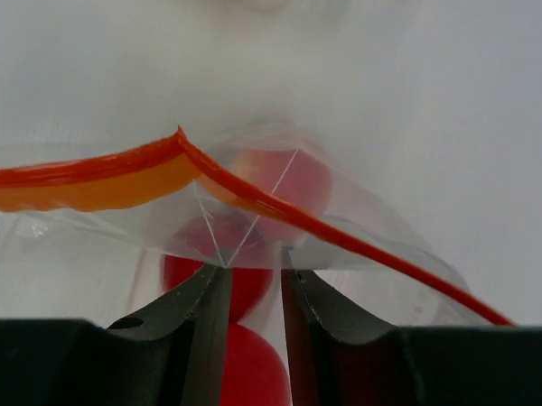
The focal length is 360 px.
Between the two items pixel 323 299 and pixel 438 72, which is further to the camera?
pixel 438 72

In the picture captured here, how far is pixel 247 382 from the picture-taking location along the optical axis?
0.642ft

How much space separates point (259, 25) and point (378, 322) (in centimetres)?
28.0

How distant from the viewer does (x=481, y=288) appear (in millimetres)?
303

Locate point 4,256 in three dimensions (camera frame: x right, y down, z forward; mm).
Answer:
(-216, 44, 279)

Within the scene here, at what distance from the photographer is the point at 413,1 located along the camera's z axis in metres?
0.30

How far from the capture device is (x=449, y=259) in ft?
0.99

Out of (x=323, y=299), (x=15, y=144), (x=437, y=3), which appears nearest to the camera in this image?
(x=323, y=299)

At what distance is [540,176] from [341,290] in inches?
7.86

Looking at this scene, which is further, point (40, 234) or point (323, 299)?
point (40, 234)

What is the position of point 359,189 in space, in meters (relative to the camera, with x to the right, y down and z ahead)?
(0.075, -0.011, 0.305)

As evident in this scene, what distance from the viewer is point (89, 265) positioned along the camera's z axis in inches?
11.15

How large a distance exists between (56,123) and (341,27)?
0.814 feet

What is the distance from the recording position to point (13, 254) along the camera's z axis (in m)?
0.28

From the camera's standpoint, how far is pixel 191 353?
62mm

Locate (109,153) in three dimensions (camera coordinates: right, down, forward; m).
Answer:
(-0.131, -0.040, 0.285)

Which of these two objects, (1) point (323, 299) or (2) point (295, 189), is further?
(2) point (295, 189)

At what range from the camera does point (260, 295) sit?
28.4 cm

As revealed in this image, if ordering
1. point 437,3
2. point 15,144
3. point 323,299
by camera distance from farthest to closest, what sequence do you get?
1. point 437,3
2. point 15,144
3. point 323,299

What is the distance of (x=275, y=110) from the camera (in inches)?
11.55

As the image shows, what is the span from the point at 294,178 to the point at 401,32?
15.4cm

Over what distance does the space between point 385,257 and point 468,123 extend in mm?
136

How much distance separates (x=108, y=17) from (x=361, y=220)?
10.64 inches
